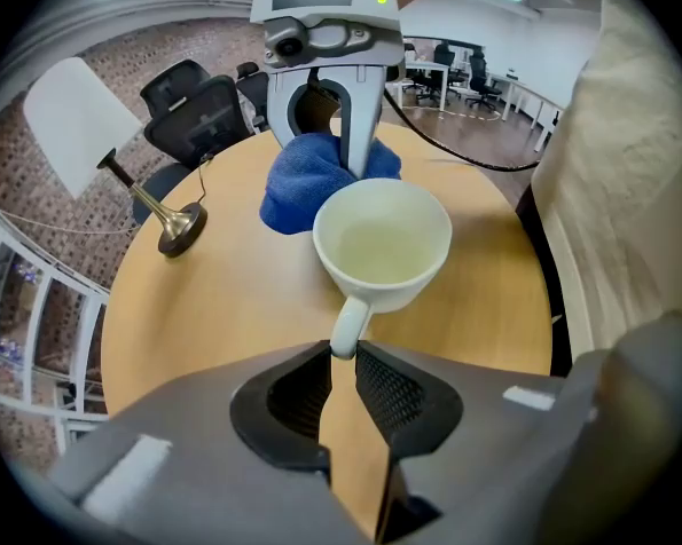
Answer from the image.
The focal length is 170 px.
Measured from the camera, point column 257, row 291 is 20.0 cm away.
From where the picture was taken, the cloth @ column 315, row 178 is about 10.7 cm away.
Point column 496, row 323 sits 13.7 cm from the camera.
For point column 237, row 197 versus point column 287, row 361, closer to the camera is point column 287, row 361.
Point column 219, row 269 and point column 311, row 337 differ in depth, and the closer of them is point column 311, row 337.
